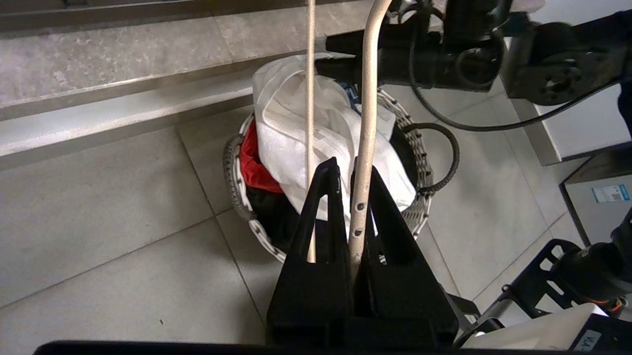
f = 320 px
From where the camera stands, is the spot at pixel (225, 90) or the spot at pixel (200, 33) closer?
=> The spot at pixel (200, 33)
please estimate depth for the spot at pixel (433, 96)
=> ~116.0 cm
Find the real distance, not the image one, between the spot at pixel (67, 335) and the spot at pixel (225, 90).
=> ~57.2 cm
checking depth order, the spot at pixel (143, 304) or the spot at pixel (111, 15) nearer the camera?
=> The spot at pixel (111, 15)
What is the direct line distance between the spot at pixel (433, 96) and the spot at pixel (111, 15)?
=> ~100.0 cm
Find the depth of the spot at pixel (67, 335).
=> ~60.7 cm
